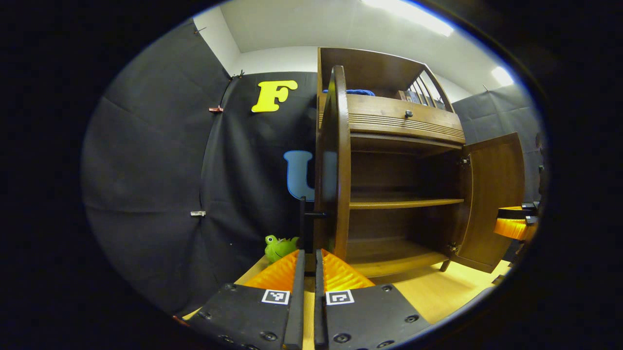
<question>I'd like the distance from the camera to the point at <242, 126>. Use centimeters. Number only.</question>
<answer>84.3</answer>
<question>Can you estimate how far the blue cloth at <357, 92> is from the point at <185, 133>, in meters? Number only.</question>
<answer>0.791</answer>
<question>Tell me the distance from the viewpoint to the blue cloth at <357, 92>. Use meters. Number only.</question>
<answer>0.461</answer>
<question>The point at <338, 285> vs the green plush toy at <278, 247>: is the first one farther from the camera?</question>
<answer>nope</answer>
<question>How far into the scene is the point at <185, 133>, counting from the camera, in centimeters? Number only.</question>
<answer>54.8</answer>
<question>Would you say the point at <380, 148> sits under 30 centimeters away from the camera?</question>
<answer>nope</answer>
